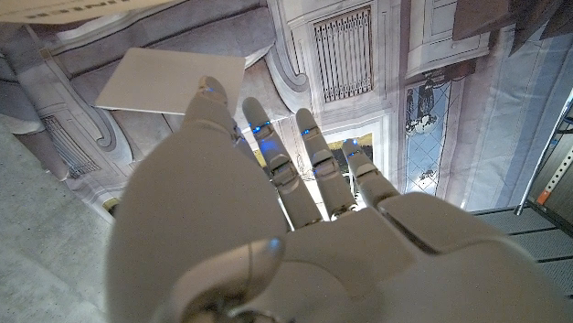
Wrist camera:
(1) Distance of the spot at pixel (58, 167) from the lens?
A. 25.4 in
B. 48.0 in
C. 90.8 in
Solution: A. 25.4 in
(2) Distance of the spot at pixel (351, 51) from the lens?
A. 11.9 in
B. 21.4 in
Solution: B. 21.4 in
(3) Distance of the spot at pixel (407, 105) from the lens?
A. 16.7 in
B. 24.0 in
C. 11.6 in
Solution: B. 24.0 in
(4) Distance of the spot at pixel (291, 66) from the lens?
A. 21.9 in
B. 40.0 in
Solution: A. 21.9 in
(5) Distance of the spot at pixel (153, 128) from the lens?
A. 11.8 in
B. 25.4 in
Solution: B. 25.4 in
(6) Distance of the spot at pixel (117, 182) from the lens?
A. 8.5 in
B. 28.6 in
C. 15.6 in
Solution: B. 28.6 in
